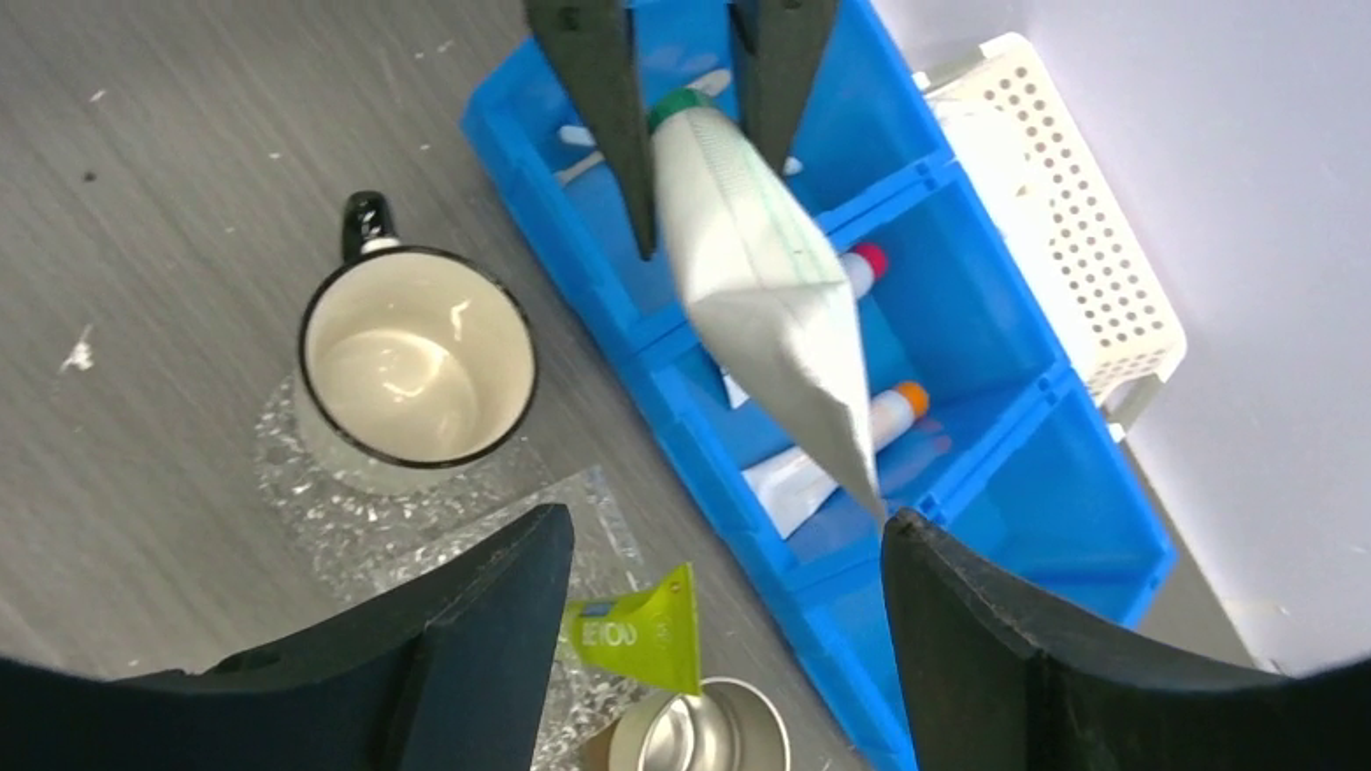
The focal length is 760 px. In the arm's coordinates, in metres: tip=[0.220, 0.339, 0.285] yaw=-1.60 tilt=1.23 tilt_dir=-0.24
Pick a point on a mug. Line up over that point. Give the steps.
Mug: pixel (416, 381)
Where the gripper would land: (443, 606)
Error right in the picture ≈ -0.030 m
Error up in the picture ≈ 0.100 m
Picture right, in the arm's axes = (cos(yaw), sin(yaw)) = (cos(-1.60), sin(-1.60)) = (-0.029, -1.000)
Picture up, in the arm's axes = (-sin(yaw), cos(yaw)) = (1.000, -0.029)
Move = error right * picture right + error up * picture up = -0.030 * (-0.029, -1.000) + 0.100 * (1.000, -0.029) = (0.101, 0.027) m
New position = tip + move = (0.220, 0.339) + (0.101, 0.027) = (0.321, 0.366) m
Length of the move = sqrt(0.101^2 + 0.027^2) = 0.105 m
Lined up to begin with (within 0.02 m)? 0.105 >= 0.02, so no
